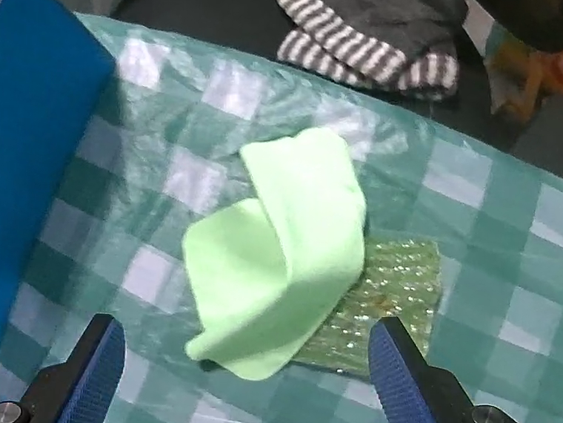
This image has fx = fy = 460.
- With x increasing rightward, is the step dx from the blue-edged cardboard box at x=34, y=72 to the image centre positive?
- Yes
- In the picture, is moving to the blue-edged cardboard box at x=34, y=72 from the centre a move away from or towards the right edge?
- Away from
